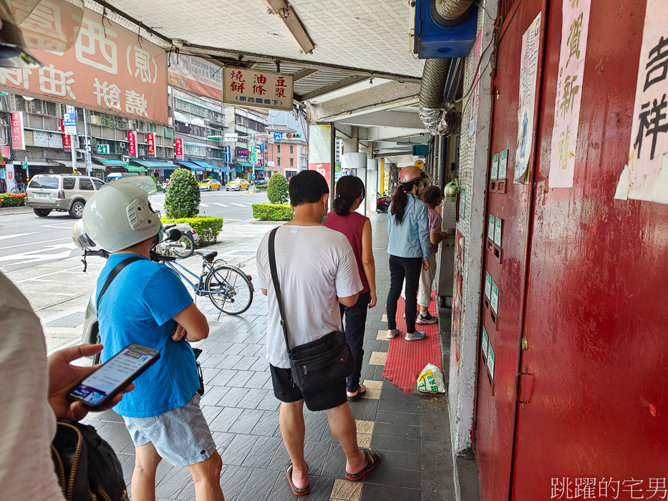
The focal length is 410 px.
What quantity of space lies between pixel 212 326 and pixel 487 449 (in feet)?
13.3

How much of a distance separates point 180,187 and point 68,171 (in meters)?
25.0

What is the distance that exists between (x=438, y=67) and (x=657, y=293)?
3981mm

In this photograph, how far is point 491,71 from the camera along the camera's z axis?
2.11m

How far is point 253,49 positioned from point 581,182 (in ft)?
16.2

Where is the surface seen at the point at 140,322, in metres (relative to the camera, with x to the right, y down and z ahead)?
(-0.82, 0.31, 1.74)

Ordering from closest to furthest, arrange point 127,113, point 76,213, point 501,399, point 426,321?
point 501,399 → point 127,113 → point 426,321 → point 76,213

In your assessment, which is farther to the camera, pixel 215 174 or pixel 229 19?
pixel 215 174

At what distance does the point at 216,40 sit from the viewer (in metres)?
4.54

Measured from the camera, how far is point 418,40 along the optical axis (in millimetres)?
2613

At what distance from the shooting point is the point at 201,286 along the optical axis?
561 cm

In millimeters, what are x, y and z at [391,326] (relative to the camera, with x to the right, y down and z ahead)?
(658, 865, 4645)

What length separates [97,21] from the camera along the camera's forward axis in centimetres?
344

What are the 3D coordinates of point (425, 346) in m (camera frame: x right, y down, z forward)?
(0.99, 1.04, 4.43)

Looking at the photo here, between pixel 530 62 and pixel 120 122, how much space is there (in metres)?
40.6

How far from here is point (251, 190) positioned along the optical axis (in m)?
45.5

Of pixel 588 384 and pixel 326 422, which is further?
pixel 326 422

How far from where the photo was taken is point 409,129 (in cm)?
1188

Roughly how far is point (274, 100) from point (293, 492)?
4.84m

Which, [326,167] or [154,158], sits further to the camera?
[154,158]

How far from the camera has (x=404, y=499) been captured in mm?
2355

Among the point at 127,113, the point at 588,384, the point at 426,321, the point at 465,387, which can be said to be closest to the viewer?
the point at 588,384

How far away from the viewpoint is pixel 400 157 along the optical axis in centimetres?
2420
